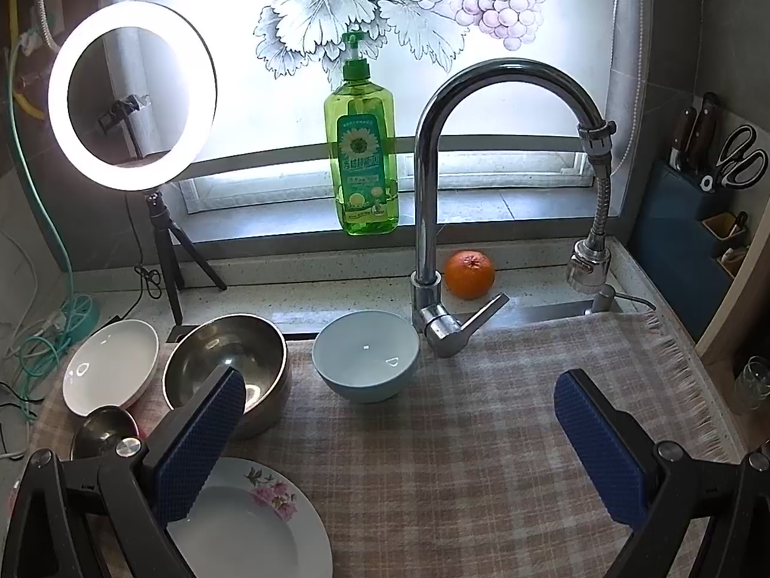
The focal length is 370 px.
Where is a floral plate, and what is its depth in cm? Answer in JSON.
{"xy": [252, 537], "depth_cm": 24.4}
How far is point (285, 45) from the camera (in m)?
0.439
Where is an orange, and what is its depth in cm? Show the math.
Pixel: (467, 273)
Opposite edges: (469, 250), (469, 299)
Size in pixels = 299 - 250 = 49 px
Actual size ≈ 7.1 cm
Distance from the camera = focal length × actual size / size in pixels = 370 × 7.1 / 49 = 53.6 cm
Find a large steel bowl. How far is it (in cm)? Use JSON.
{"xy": [249, 343], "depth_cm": 38.7}
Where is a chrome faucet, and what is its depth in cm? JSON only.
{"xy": [448, 335], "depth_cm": 39.7}
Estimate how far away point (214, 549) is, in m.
0.231
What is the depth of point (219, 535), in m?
0.242
